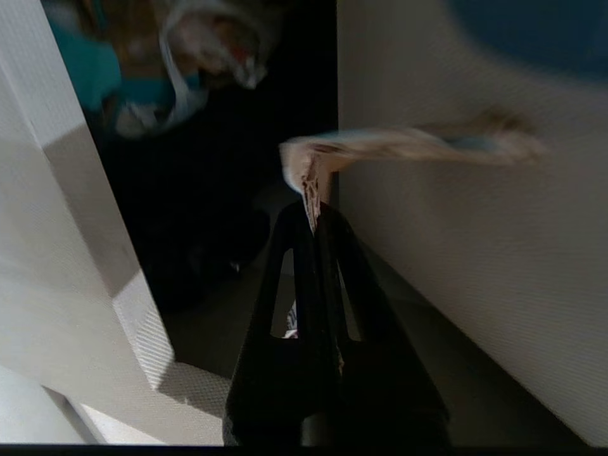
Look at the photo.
i need the depth for the point at x=204, y=50
Give it in centimetres. ~33.1 centimetres
What distance separates the point at x=25, y=358 from the camera, in centimetres? ~19.9 centimetres
Need depth of the point at x=280, y=37 from the camera. Give it in centimetres. ~39.6 centimetres
Can you estimate how far the point at x=204, y=50 is from the point at x=280, y=37, in centimetres? ~9.5 centimetres
Camera distance of the point at x=2, y=280, in centimetres? ~14.5 centimetres
Is it the case that the point at x=147, y=391 is closer to the camera than the point at x=199, y=47? Reply YES or NO. YES
